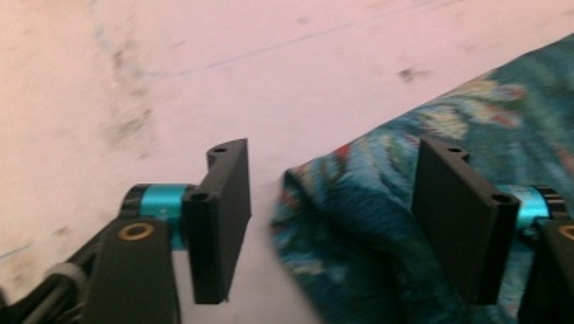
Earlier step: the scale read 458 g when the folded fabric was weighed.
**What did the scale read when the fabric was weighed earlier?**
458 g

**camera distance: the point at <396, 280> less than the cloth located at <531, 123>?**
yep

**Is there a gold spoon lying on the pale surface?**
No, there isn't.

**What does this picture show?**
Two dark gripper fingers are positioned over a teal patterned cloth lying on a pale, marked surface.

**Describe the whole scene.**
A dark gripper with shiny blue-green parts reaches in from the bottom of the view, its two fingers spread apart. A teal fabric with a multicoloured pattern lies on the right, with a folded corner between the fingers. The surface beneath is pale and pinkish, with dark smudges and thin bluish lines.

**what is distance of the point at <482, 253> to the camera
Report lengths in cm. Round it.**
7 cm

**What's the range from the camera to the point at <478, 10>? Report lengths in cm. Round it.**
19 cm

